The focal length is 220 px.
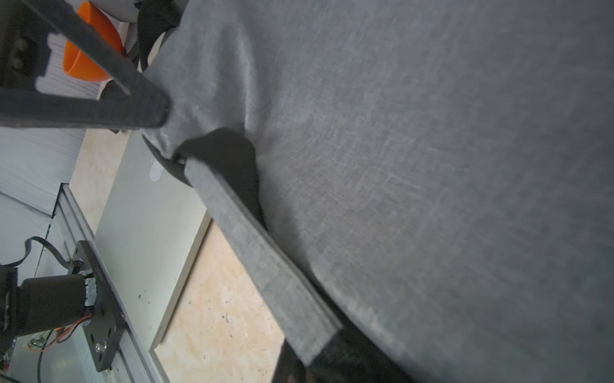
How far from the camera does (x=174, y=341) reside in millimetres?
212

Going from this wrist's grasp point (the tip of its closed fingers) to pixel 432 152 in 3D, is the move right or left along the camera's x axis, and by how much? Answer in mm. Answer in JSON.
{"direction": "right", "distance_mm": 50}

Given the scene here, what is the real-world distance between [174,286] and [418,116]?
23.8 cm

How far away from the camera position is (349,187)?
0.089 meters

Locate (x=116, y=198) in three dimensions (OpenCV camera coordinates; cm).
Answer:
(-25.9, -0.1, 29.8)

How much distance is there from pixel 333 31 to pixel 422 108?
0.065 meters

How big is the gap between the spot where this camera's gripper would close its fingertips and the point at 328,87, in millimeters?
107

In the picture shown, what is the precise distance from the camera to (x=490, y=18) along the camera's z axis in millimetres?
85

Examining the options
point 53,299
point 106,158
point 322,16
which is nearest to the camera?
point 322,16

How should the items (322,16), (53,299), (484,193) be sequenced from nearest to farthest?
(484,193)
(322,16)
(53,299)

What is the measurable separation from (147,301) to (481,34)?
0.322 m

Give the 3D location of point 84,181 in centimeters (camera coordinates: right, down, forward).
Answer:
(-40.4, -3.0, 39.5)

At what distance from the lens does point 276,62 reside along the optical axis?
129mm

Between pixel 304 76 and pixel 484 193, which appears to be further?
pixel 304 76

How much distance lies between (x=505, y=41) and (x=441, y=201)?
63 mm

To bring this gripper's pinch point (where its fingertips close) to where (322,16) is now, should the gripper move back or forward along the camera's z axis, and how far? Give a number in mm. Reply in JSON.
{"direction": "forward", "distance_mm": 24}

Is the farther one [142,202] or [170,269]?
[142,202]

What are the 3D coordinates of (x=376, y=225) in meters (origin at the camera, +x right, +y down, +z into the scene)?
(0.027, 0.009, 0.080)

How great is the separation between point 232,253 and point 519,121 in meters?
0.187

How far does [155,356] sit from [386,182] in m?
0.280

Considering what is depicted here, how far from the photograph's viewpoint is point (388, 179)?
8.6cm

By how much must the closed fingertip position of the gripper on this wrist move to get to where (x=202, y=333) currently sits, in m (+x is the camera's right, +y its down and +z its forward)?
(-0.091, 0.061, 0.098)

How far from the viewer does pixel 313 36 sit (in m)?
0.122

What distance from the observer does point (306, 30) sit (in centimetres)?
12.4

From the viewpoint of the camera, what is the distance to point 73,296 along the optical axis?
267mm

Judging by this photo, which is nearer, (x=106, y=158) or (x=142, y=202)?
(x=142, y=202)

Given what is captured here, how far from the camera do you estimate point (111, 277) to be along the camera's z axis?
281 mm
